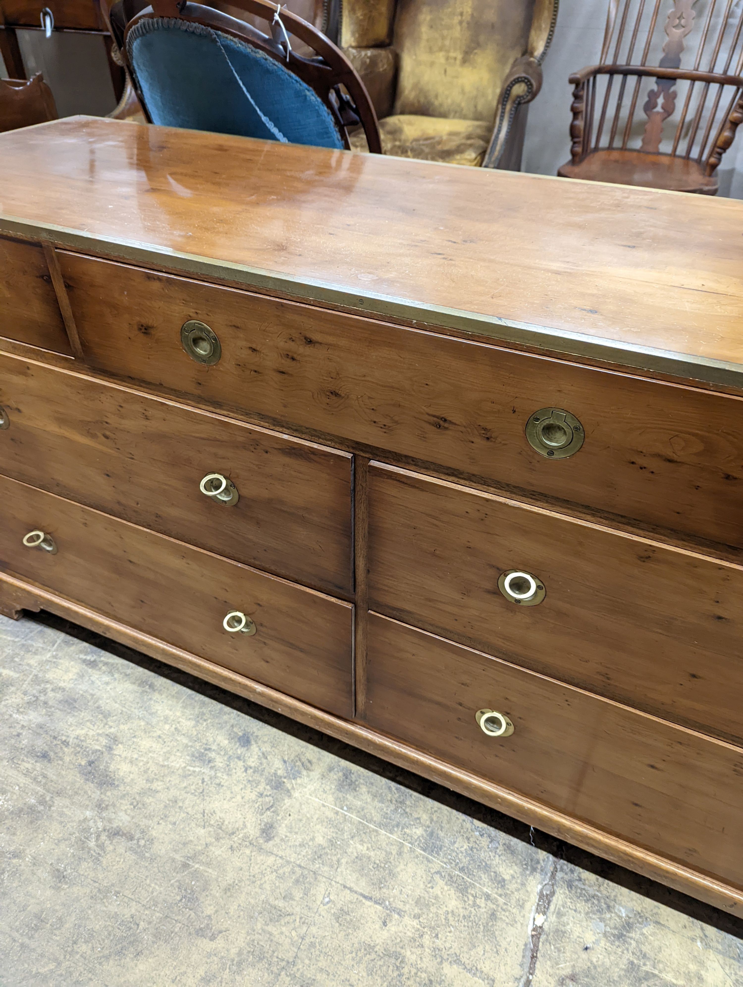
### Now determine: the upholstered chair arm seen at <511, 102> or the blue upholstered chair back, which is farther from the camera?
upholstered chair arm

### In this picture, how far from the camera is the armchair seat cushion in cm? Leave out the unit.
285

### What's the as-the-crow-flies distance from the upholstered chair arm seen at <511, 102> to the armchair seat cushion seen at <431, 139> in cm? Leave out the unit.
29

